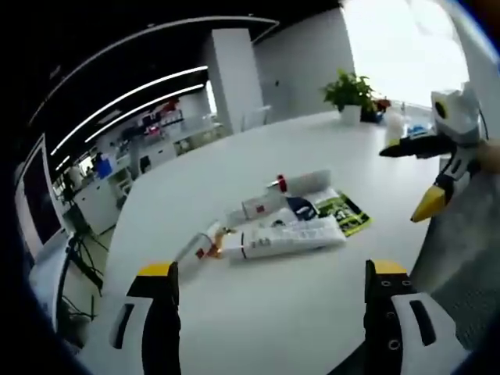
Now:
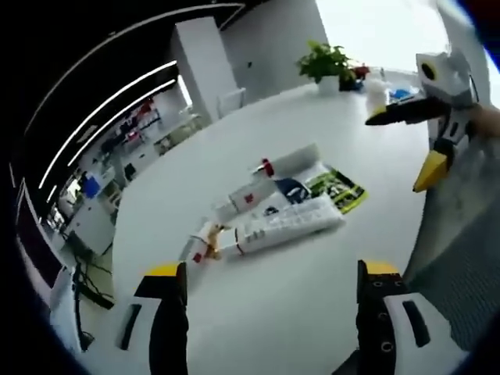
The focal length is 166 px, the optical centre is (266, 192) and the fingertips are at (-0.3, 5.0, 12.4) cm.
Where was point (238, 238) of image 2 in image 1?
[244, 242]
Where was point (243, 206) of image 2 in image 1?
[253, 215]
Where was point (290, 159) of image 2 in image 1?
[303, 180]
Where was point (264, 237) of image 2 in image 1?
[269, 245]
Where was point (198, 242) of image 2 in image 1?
[204, 239]
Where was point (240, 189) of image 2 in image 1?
[252, 199]
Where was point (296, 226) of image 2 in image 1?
[300, 240]
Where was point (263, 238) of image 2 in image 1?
[268, 246]
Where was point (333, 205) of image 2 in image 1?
[338, 227]
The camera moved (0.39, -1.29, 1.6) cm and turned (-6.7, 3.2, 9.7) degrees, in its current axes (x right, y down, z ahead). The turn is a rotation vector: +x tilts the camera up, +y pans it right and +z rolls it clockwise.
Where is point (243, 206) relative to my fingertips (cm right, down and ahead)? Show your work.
Match in image 1: (253, 215)
Lens distortion: small
Corrected for the turn = (253, 215) rotated by (6.7, -3.2, -9.7) degrees = (246, 198)
Shift in y = 198 - 206 = -8 px, too small to triangulate
Depth ≈ 30.1 cm
Right of the camera = (x - centre x) * depth / focal length = (243 - 266) * 30.1 / 166 = -4.2 cm
Down from the camera = (y - centre y) * depth / focal length = (206 - 192) * 30.1 / 166 = 2.5 cm
Offset = (right, down, depth) - fingertips = (-4.2, 2.5, 30.1) - (-0.3, 5.0, 12.4) = (-3.9, -2.5, 17.7) cm
Between the fingers? no
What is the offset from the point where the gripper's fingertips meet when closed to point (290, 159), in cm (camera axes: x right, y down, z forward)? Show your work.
Match in image 1: (303, 180)
Lens distortion: small
Corrected for the turn = (303, 180) rotated by (6.7, -3.2, -9.7) degrees = (290, 155)
Shift in y = 155 - 159 = -4 px, too small to triangulate
Depth ≈ 33.7 cm
Right of the camera ≈ 5.0 cm
Down from the camera ≈ -6.8 cm
Offset = (right, down, depth) - fingertips = (5.0, -6.8, 33.7) - (-0.3, 5.0, 12.4) = (5.3, -11.8, 21.3) cm
Between the fingers? no
